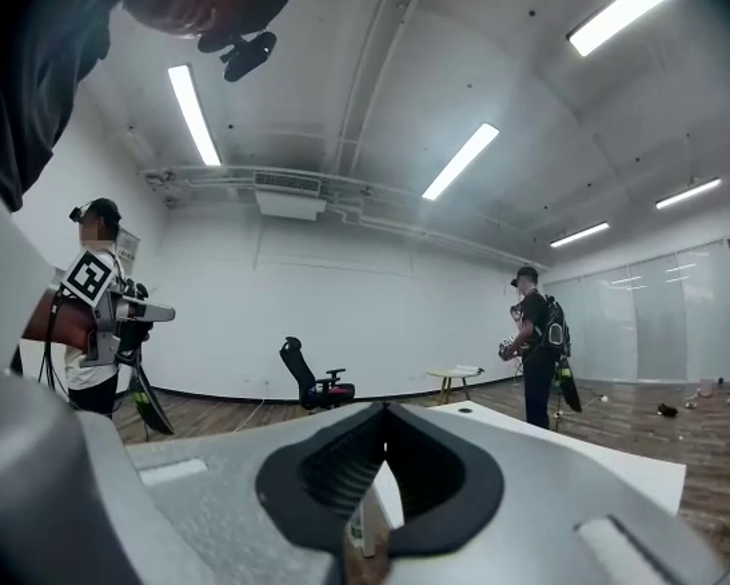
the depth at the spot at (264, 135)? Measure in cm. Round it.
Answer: 202 cm.
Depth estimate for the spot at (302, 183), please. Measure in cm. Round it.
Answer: It's roughly 230 cm from the lens.
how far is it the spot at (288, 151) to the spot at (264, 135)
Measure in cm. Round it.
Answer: Roughly 36 cm in a straight line.
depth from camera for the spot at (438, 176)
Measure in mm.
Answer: 1895 mm or so.
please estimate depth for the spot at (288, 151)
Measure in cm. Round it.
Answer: I'd say 228 cm.
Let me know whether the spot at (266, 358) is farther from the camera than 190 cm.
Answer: yes
